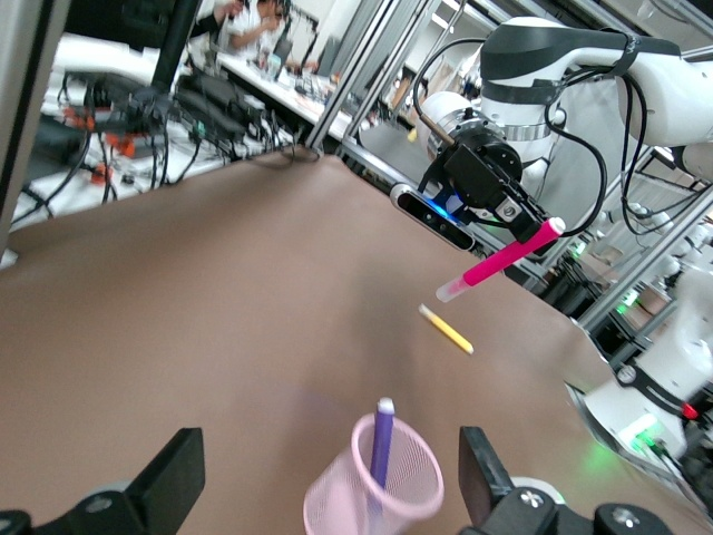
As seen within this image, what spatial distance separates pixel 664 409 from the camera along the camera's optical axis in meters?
0.857

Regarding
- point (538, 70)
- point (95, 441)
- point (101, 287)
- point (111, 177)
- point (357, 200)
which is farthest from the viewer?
point (357, 200)

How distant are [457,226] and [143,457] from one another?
0.347 m

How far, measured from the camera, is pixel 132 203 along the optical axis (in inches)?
25.09

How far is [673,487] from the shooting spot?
33.54 inches

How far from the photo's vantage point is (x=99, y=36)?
2.716 feet

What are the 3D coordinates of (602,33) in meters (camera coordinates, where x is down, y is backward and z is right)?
(-0.249, -0.446, 0.253)

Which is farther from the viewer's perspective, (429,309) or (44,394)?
(429,309)

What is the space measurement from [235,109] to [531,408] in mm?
1038

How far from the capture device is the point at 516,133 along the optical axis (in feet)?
1.609

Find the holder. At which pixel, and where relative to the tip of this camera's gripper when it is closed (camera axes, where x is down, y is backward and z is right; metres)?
[414,490], offset (0.110, -0.174, 0.054)

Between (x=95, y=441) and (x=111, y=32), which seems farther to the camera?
(x=111, y=32)

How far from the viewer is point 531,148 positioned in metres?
0.504

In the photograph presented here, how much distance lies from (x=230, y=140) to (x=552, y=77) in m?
0.817

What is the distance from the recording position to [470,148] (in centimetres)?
41.3

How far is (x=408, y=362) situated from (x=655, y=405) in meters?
0.557

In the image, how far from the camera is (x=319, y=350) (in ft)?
1.941

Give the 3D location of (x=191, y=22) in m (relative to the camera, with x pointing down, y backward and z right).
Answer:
(-0.551, -0.946, -0.373)
